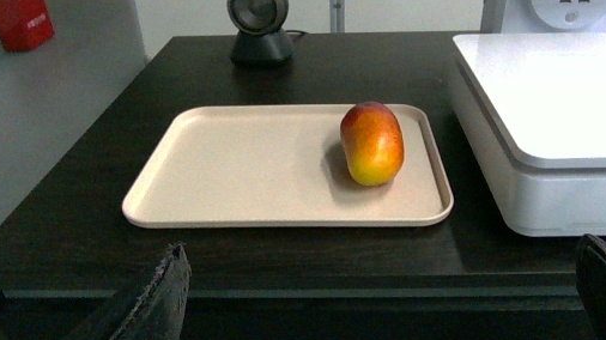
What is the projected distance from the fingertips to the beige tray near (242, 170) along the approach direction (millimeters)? 342 millimeters
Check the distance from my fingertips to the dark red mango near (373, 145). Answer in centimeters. 35 centimeters
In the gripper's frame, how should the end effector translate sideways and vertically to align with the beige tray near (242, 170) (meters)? left 0.10 meters; down 0.21 meters
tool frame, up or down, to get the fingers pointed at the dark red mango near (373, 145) down
